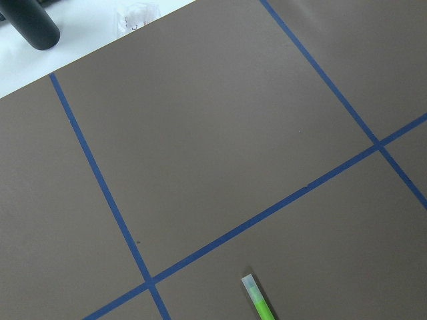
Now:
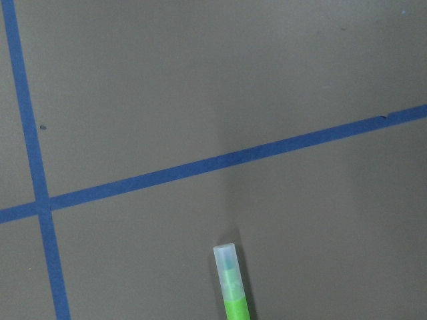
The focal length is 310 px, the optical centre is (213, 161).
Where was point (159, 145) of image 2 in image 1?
[199, 234]
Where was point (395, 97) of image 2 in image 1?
[308, 175]
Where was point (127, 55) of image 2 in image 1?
[170, 193]
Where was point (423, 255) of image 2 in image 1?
[346, 251]
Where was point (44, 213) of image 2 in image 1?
[151, 287]
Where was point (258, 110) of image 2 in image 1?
[243, 202]
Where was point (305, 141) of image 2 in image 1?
[270, 210]
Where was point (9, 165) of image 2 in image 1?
[126, 267]
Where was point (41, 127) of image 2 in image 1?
[137, 242]
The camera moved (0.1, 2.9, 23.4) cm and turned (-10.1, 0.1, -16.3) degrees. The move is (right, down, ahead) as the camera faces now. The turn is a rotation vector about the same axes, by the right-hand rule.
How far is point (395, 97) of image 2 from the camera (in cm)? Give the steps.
In image 1: (308, 175)
Lens distortion: small
Without the rotation = (308, 175) rotated by (10.1, -0.1, 16.3) degrees = (307, 147)
Parallax in x = 307 − 395 = -88 px
Pixels from centre = 307 − 213 = 94 px
Depth = (focal length × move right − pixels from centre × move ahead) ÷ parallax = (310 × 0.1 − 94 × 23.4) ÷ (-88) = (31 − 2199.6) ÷ (-88) = -2168.6 ÷ (-88) = 24.6 cm
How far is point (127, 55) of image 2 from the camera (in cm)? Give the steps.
In image 1: (170, 193)
Lens distortion: small
Without the rotation = (170, 193) rotated by (10.1, -0.1, 16.3) degrees = (170, 125)
Parallax in y = 125 − 55 = 70 px
Pixels from centre = 125 − 161 = -36 px
Depth = (focal length × move down − pixels from centre × move ahead) ÷ parallax = (310 × 2.9 − (-36) × 23.4) ÷ 70 = (899 − (-842.4)) ÷ 70 = 1741.4 ÷ 70 = 24.9 cm
